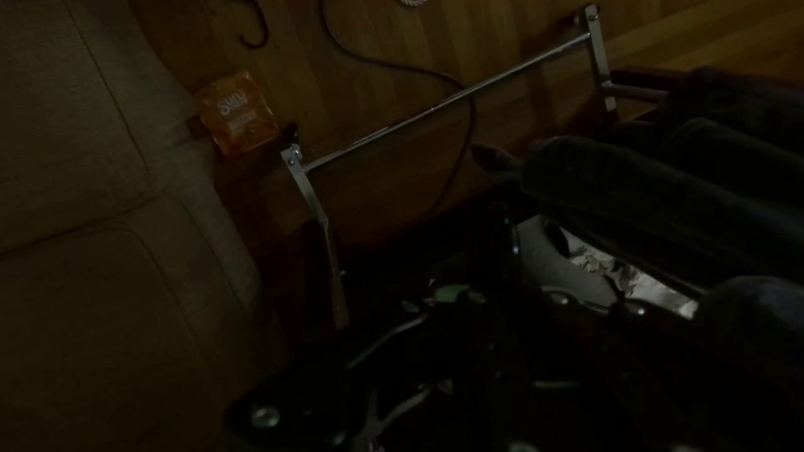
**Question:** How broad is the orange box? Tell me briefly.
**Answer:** Best guess: 134 millimetres.

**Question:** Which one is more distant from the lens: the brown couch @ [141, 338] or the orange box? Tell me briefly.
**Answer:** The more distant is the orange box.

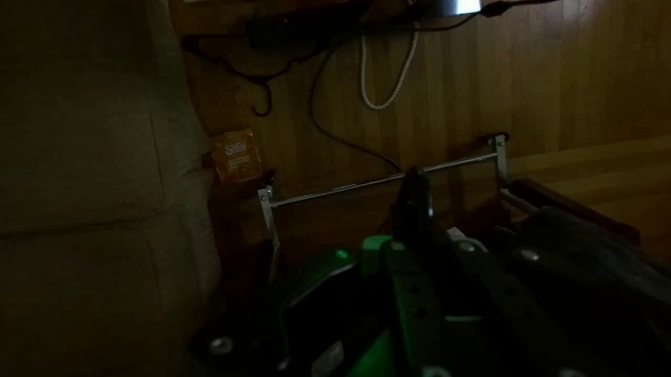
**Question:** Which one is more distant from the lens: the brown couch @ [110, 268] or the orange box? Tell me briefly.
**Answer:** The more distant is the orange box.

